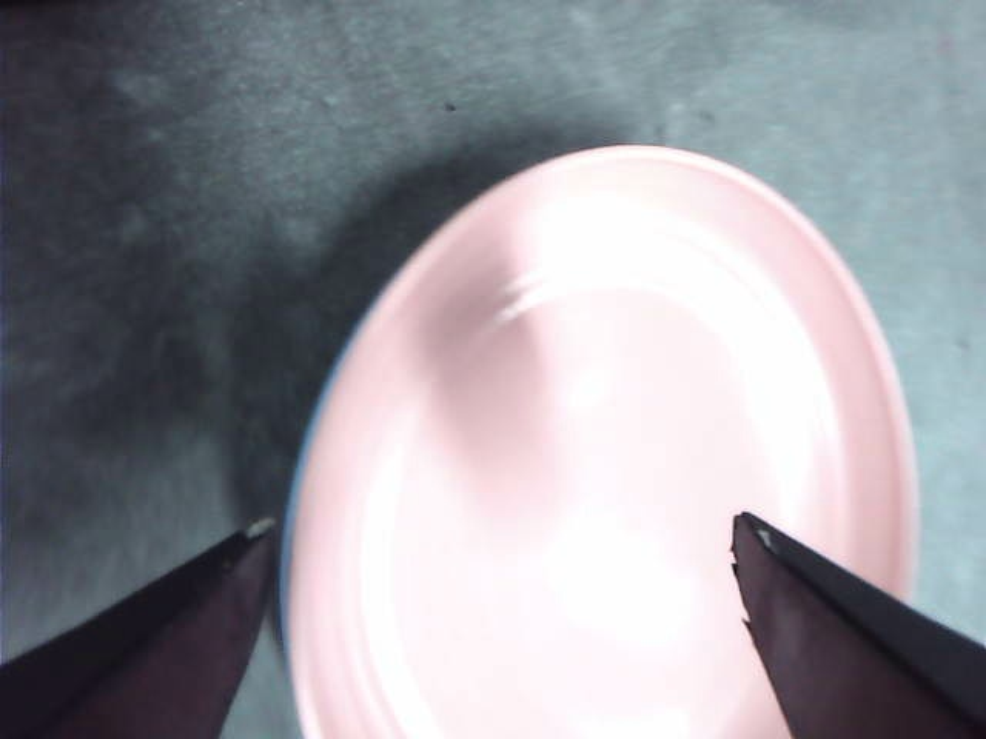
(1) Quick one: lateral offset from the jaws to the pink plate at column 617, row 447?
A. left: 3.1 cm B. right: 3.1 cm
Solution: B
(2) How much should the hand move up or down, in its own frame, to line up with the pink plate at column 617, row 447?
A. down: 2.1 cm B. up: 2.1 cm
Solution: A
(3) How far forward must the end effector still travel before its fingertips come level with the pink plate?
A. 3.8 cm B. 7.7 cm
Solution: B
